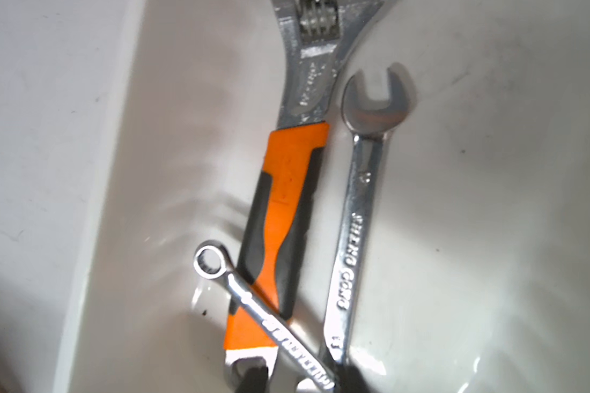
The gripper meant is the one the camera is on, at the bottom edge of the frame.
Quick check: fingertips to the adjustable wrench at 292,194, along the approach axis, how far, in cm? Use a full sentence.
Projected onto the approach axis, the distance from the fingertips to the adjustable wrench at 292,194 comes to 6.5 cm.
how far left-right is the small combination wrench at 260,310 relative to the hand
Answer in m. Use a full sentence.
The left/right displacement of the small combination wrench at 260,310 relative to the tool tip is 0.016 m left.
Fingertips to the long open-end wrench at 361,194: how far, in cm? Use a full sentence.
The separation between the fingertips and the long open-end wrench at 361,194 measures 7.6 cm.
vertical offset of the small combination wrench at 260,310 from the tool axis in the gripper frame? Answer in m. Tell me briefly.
You'd move 0.024 m down.
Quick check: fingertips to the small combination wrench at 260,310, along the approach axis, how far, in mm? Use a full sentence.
Moving straight along its axis, the tool tip reaches the level of the small combination wrench at 260,310 after 49 mm.
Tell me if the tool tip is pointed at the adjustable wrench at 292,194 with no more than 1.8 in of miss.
Yep.
